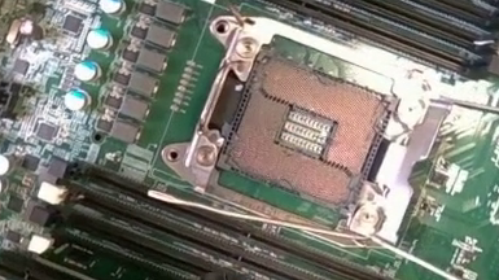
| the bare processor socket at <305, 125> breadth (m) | 0.057 |
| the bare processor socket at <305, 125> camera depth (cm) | 20.8 |
